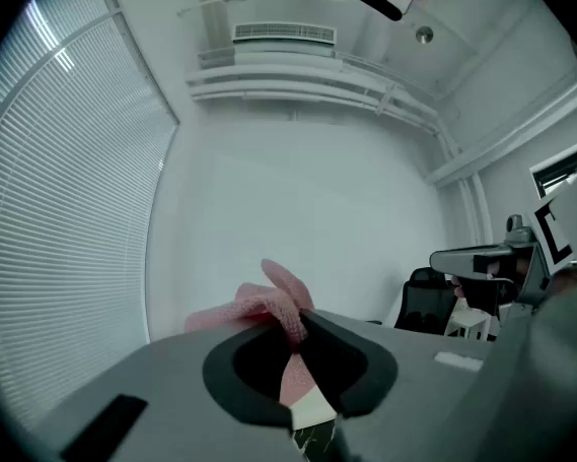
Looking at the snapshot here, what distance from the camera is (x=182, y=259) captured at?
1.163 m

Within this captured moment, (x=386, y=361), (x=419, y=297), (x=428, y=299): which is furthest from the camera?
(x=419, y=297)

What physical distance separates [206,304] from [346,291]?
114.9cm

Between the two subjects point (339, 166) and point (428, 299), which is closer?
point (428, 299)

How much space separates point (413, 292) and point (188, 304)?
193.3 cm

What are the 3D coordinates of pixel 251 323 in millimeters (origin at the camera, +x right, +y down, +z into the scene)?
(-23, 57, 85)

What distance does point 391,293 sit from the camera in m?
1.180

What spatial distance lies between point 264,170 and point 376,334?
1478 mm

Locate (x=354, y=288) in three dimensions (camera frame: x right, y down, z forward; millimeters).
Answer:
(552, 490, 1176)

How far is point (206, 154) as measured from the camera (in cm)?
138.6

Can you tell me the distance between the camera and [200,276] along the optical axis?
114.2 centimetres

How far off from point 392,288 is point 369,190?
0.984 m

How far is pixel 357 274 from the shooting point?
3.958 feet

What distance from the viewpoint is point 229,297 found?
111.8 cm

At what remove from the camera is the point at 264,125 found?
1504 mm

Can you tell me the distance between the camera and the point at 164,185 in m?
1.069

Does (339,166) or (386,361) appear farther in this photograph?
(339,166)

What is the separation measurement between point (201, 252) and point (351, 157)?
1712 mm

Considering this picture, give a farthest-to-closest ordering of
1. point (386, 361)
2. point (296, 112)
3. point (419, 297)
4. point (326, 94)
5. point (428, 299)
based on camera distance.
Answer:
point (296, 112), point (326, 94), point (419, 297), point (428, 299), point (386, 361)

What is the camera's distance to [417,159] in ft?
5.051

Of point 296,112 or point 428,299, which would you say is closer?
point 428,299

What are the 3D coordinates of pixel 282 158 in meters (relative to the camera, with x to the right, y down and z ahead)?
(-0.064, -0.702, 1.411)

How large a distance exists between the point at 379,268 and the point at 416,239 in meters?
0.577
